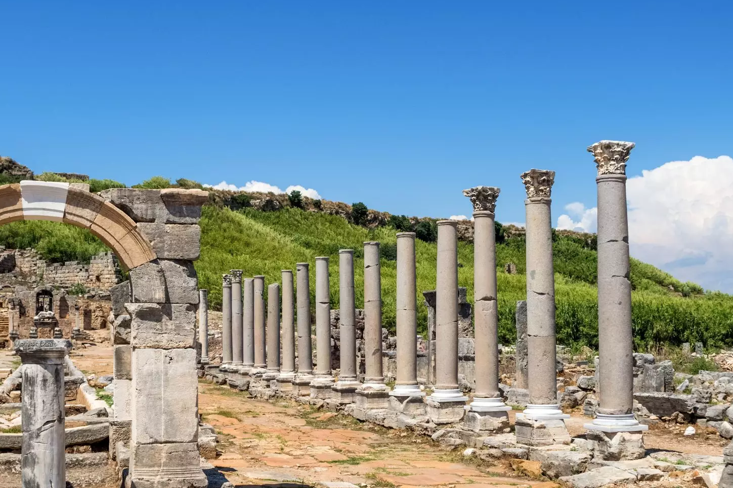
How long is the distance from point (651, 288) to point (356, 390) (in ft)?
147

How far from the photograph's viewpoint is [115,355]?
11483 millimetres

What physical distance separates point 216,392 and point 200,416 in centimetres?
939

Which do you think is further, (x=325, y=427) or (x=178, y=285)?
(x=325, y=427)

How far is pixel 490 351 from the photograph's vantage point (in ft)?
50.1

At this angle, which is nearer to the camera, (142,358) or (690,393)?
(142,358)

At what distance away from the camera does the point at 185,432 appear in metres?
9.35

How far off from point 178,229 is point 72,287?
40.2 m

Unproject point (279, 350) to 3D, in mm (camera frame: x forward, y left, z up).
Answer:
(29868, 2984, -3673)

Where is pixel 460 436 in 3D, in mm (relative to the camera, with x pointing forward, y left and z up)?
(14656, -1571, -3253)

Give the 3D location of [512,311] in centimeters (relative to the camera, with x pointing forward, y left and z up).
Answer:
(4068, -670, -315)

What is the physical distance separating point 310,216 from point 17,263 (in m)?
31.9

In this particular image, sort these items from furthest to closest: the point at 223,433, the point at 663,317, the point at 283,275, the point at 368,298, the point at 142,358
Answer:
1. the point at 663,317
2. the point at 283,275
3. the point at 368,298
4. the point at 223,433
5. the point at 142,358

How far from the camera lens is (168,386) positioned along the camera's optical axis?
9351 mm

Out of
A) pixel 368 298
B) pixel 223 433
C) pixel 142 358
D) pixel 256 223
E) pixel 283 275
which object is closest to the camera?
pixel 142 358

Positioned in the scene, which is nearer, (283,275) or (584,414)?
(584,414)

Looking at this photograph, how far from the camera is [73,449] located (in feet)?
38.5

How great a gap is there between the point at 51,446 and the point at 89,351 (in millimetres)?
30591

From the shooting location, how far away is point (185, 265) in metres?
9.62

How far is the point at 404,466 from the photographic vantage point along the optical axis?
13.0 metres

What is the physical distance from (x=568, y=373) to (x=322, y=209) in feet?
189

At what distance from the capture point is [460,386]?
1982 cm

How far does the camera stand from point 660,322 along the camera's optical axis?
35794 millimetres
